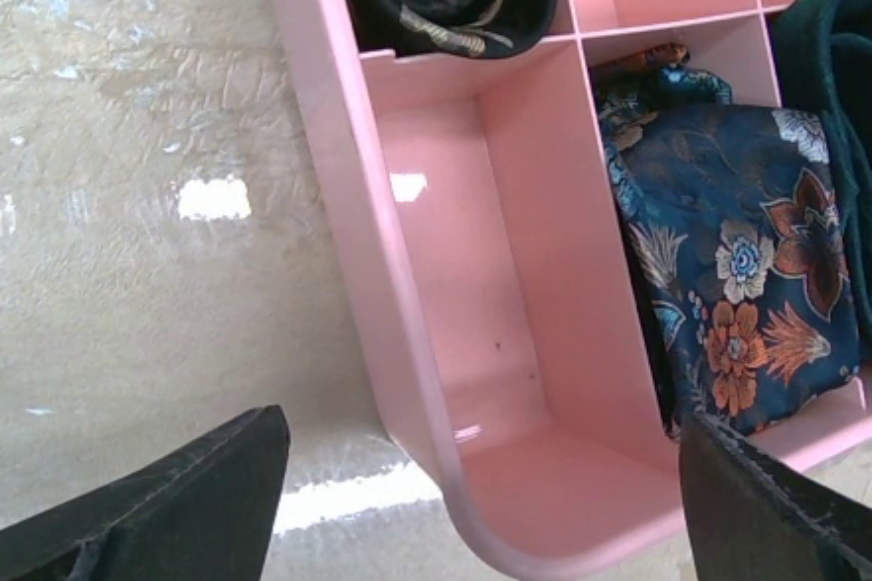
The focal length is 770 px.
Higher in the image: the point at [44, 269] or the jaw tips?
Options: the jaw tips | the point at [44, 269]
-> the point at [44, 269]
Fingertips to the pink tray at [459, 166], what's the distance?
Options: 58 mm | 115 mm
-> 115 mm
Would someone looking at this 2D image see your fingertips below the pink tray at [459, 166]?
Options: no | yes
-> yes
